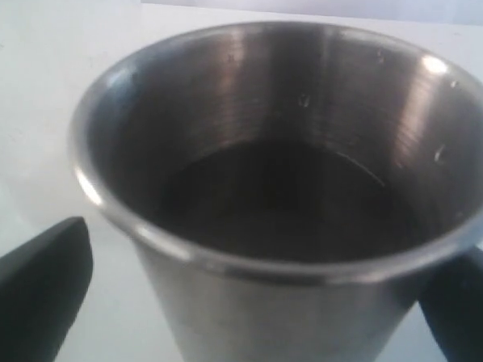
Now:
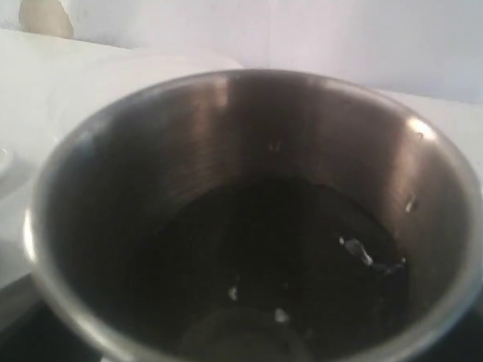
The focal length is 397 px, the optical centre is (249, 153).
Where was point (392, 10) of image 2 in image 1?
out of view
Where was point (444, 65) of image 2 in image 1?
out of view
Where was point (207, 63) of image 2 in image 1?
out of view
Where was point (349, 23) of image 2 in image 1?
out of view
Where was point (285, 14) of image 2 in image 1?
out of view
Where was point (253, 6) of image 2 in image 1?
out of view
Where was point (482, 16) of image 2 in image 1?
out of view
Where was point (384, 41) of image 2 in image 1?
out of view
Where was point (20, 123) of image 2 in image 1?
out of view
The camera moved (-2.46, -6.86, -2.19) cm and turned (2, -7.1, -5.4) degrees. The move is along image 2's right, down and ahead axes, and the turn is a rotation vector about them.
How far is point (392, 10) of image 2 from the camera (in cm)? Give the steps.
In image 1: out of view, so can't triangulate
Estimated depth ≈ 45.3 cm
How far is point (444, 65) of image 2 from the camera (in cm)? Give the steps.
In image 1: out of view, so can't triangulate
Estimated depth ≈ 46.6 cm
